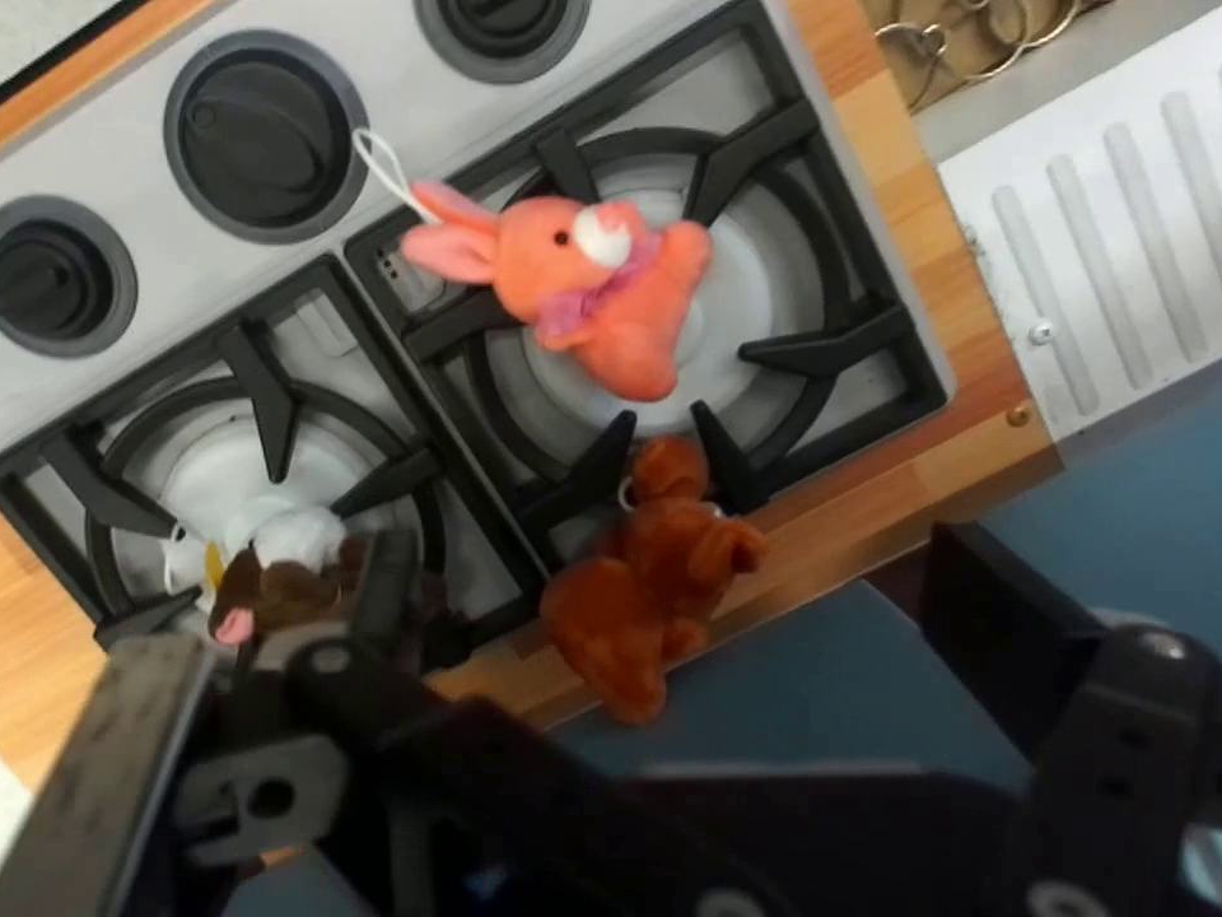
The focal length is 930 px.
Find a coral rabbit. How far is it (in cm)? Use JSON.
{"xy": [549, 260], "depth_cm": 23.8}
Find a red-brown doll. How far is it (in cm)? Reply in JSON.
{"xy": [657, 562], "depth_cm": 27.0}
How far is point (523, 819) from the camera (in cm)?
8.0
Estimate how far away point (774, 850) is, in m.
0.08
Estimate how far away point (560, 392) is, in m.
0.29
